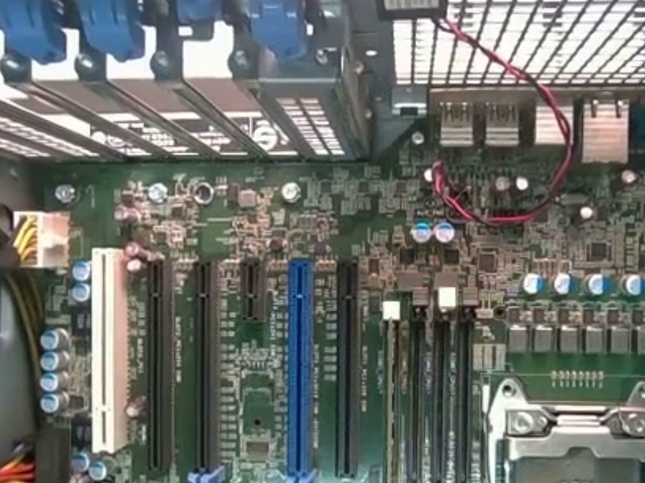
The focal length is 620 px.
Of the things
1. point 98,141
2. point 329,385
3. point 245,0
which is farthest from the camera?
point 329,385

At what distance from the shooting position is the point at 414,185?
26.7 centimetres

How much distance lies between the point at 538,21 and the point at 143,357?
0.683 ft

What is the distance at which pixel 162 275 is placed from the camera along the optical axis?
269 millimetres

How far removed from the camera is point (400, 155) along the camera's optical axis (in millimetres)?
268

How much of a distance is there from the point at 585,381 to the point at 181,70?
0.199m

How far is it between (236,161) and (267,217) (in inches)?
1.10

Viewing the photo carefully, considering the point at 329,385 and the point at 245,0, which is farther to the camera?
the point at 329,385

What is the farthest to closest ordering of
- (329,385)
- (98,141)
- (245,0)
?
(329,385) → (98,141) → (245,0)

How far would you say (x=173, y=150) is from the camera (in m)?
0.260

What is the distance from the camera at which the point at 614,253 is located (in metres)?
0.254

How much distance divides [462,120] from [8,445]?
0.767 feet

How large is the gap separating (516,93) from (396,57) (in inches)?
2.22

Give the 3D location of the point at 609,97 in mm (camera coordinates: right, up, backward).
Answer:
(106, 54, -228)

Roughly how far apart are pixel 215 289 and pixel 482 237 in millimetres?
117

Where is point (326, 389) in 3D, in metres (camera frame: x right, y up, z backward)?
(0.002, -0.064, -0.266)

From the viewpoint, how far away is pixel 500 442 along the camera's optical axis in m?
0.253

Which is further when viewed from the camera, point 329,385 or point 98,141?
point 329,385

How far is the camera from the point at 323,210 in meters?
0.272

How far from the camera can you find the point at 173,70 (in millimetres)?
168

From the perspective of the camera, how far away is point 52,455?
0.266m

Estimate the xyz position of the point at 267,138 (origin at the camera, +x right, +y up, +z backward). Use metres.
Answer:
(-0.020, 0.038, -0.234)

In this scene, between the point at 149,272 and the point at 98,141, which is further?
the point at 149,272
